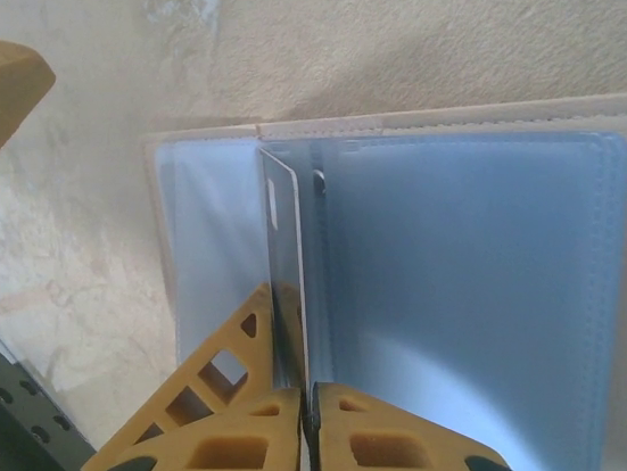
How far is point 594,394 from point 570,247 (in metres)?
0.029

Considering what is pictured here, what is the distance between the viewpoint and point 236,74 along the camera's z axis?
0.433ft

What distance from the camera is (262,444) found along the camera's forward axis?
70mm

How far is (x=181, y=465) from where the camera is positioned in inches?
2.39

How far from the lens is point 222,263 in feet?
0.488

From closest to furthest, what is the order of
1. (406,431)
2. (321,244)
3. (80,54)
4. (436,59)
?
(406,431), (436,59), (321,244), (80,54)

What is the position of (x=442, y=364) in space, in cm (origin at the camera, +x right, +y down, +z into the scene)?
(2.9, 3.0, 10.2)

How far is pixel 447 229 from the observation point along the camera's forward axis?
0.306 feet

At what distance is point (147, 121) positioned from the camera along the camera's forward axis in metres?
0.172

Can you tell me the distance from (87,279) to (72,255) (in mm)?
19

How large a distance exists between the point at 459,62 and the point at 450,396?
7.3cm

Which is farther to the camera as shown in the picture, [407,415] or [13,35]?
[13,35]

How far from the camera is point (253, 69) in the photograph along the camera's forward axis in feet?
0.416

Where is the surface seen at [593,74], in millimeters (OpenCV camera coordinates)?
(46, -27, 75)

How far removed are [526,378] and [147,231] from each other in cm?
15.8

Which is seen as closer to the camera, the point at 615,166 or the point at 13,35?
the point at 615,166

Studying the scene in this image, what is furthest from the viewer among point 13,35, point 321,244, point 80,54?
point 13,35

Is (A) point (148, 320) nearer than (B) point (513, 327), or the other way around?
(B) point (513, 327)

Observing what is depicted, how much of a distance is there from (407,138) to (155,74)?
4.16 inches

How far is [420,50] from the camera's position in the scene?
0.093 meters

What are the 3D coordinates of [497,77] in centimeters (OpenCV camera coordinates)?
(3.5, -2.9, 8.4)

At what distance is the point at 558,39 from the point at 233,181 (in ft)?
0.309

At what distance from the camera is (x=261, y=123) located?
0.130 metres
